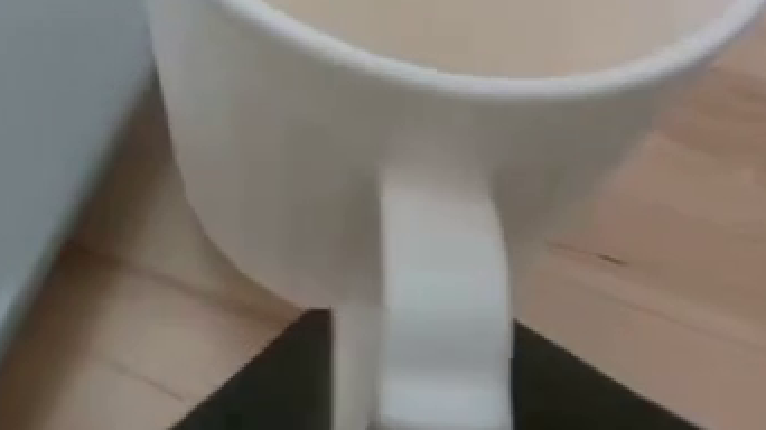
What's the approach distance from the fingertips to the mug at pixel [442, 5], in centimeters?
6.4 cm.

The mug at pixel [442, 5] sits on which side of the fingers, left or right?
Right.

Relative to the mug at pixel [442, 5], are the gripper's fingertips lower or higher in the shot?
Lower.

